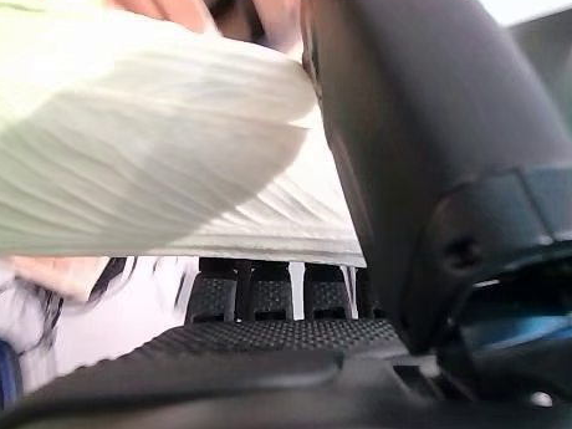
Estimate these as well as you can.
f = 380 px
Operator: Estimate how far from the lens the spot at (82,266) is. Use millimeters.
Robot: Around 415 mm.
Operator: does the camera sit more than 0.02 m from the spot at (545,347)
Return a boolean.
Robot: True
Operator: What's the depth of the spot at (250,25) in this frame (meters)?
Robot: Around 0.520 m.
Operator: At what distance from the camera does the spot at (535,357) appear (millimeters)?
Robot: Around 53 mm.
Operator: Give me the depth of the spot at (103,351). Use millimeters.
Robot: Around 1039 mm.
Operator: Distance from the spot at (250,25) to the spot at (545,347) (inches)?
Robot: Around 21.7 in.
